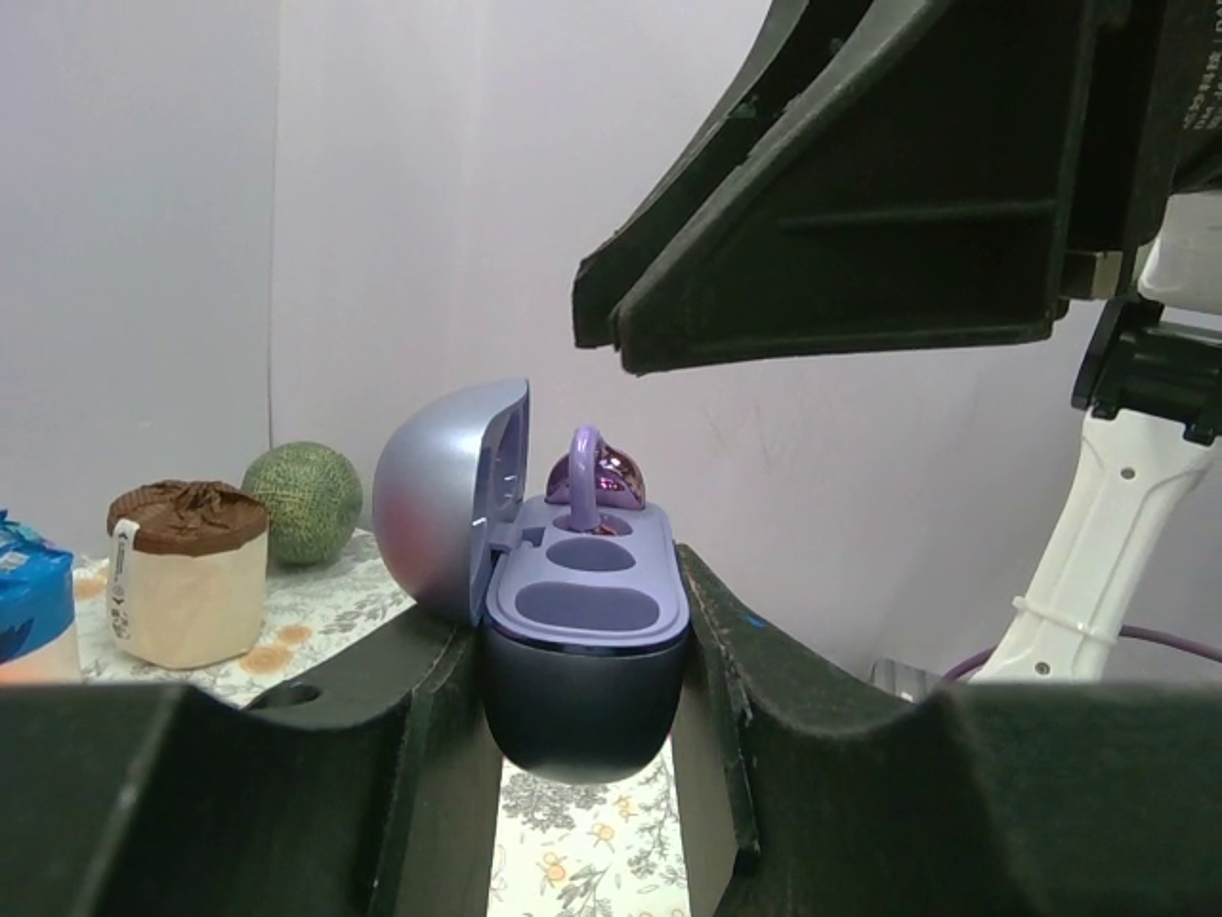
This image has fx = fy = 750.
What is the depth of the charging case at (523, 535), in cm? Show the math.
Actual span: about 5.3 cm
Edges: (439, 402), (658, 751)
Span in pixels = sqrt((658 - 439)^2 + (751 - 402)^2) = 412 px
Depth = focal length * actual span / span in pixels = 750 * 5.3 / 412 = 9.6 cm
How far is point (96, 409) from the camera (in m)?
0.707
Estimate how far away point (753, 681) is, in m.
0.078
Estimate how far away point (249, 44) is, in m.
0.757
